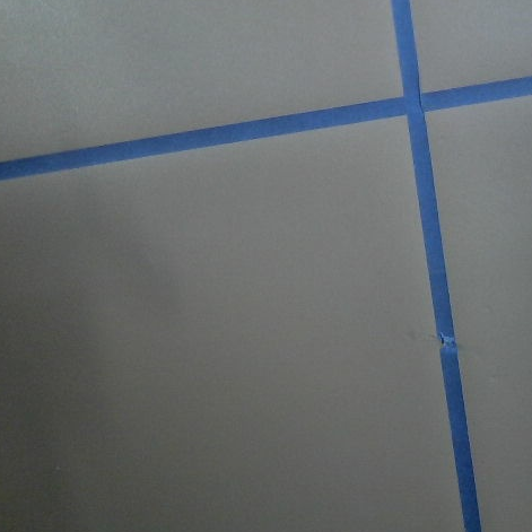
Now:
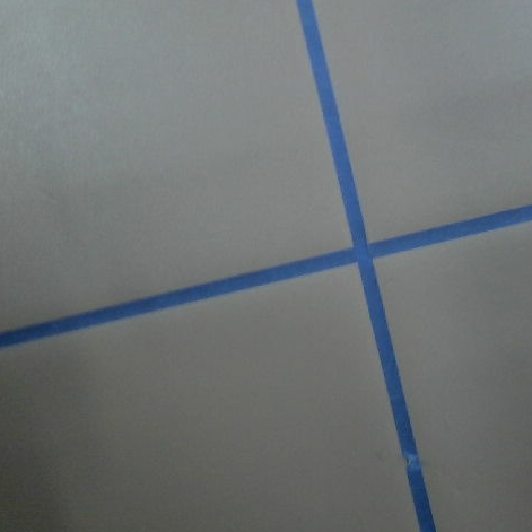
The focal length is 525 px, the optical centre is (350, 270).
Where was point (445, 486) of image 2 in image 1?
[481, 373]
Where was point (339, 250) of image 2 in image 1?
[386, 98]
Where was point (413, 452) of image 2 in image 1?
[450, 333]
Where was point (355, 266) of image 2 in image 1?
[403, 118]
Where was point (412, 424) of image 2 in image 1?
[451, 302]
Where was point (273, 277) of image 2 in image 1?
[309, 124]
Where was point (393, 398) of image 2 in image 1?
[433, 272]
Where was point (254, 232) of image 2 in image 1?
[291, 68]
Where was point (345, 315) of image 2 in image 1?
[387, 175]
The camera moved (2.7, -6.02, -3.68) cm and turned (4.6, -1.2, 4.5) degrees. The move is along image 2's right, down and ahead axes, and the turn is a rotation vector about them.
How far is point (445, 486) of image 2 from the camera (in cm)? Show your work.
In image 1: (481, 373)
Lens distortion: small
Corrected for the turn = (481, 373) rotated by (-4.6, 1.2, -4.5) degrees = (505, 407)
Shift in y = 407 − 486 = -79 px
Pixels from centre = 407 − 270 = 137 px
Depth = (focal length × move down − pixels from centre × move ahead) / shift = (525 × (-6.02) − 137 × (-3.68)) / (-79) = (-3160.5 − (-504.16)) / (-79) = -2656.34 / (-79) = 33.6 cm
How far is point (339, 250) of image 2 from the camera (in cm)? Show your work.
In image 1: (386, 98)
Lens distortion: small
Corrected for the turn = (386, 98) rotated by (-4.6, 1.2, -4.5) degrees = (384, 141)
Shift in y = 141 − 250 = -109 px
Pixels from centre = 141 − 270 = -129 px
Depth = (focal length × move down − pixels from centre × move ahead) / shift = (525 × (-6.02) − (-129) × (-3.68)) / (-109) = (-3160.5 − 474.72) / (-109) = -3635.22 / (-109) = 33.4 cm
